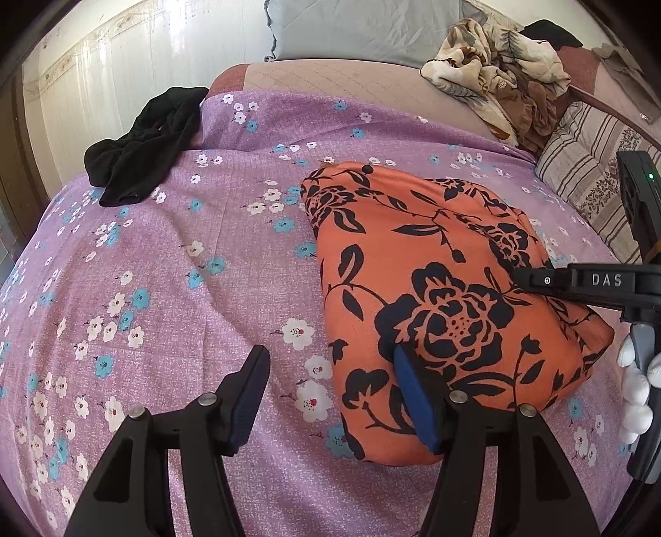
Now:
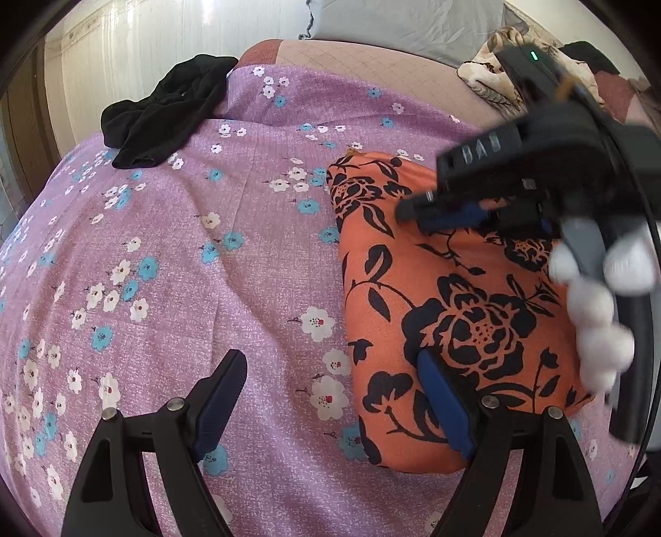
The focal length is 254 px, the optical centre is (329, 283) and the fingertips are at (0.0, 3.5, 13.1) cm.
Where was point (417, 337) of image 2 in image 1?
[391, 333]
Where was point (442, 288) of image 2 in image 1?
[417, 283]
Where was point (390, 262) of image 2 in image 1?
[362, 261]
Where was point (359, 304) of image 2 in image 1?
[334, 306]
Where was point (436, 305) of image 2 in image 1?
[410, 301]
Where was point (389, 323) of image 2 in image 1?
[362, 321]
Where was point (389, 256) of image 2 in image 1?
[361, 255]
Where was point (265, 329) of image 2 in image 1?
[249, 343]
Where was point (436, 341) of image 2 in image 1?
[411, 337]
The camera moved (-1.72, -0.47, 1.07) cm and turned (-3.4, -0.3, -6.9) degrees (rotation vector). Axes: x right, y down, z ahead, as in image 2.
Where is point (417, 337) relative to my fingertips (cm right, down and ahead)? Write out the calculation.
Same point in image 1: (391, 333)
Lens distortion: too large to triangulate
Depth by eye ≈ 11.4 cm
Right of the camera ≈ 4.2 cm
Down from the camera ≈ 2.5 cm
From the fingertips = (right, down, depth) - fingertips = (4.2, 2.5, 11.4) - (0.0, 3.5, 13.1) = (4.2, -1.0, -1.7) cm
Between the fingers? maybe
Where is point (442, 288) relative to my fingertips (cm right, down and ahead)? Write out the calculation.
Same point in image 1: (417, 283)
Lens distortion: too large to triangulate
Depth by eye ≈ 12.6 cm
Right of the camera ≈ 6.1 cm
Down from the camera ≈ 0.3 cm
From the fingertips = (right, down, depth) - fingertips = (6.1, 0.3, 12.6) - (0.0, 3.5, 13.1) = (6.1, -3.2, -0.5) cm
Between the fingers? no
